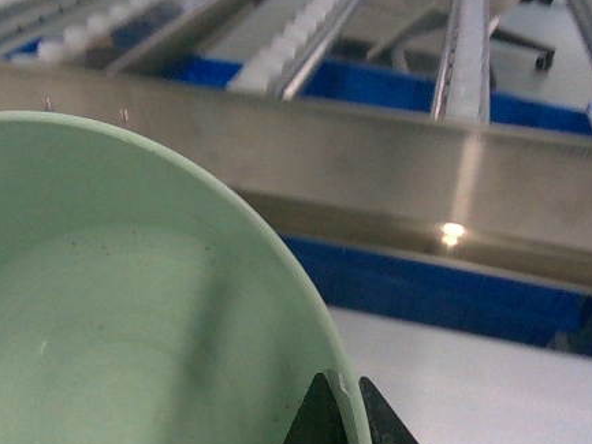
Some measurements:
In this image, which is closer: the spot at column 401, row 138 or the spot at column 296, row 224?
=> The spot at column 401, row 138.
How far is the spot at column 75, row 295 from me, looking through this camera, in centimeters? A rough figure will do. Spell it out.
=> Twelve centimetres.
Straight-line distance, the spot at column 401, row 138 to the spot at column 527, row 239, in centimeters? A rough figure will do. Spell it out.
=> Ten centimetres.
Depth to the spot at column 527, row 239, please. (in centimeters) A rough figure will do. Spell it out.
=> Thirty-three centimetres.
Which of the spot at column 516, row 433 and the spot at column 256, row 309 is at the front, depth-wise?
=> The spot at column 256, row 309.
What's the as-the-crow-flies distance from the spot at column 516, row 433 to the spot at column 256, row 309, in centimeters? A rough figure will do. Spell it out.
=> Thirty-three centimetres.
